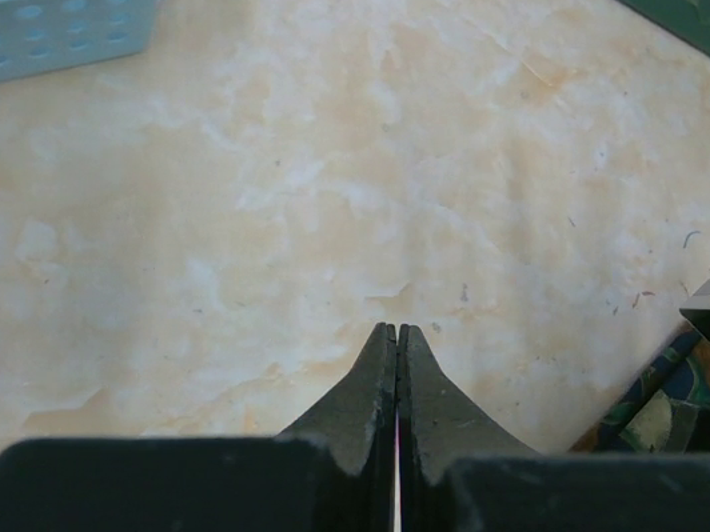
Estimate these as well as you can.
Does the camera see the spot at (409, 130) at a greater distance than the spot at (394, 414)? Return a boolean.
True
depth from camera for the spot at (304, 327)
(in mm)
About 276 millimeters.
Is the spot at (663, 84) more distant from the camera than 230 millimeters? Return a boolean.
True
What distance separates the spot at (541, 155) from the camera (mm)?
Somewhere near 344 millimeters.
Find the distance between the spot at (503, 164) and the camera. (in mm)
333 millimeters.
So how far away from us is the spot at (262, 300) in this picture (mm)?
That's 271 millimeters.
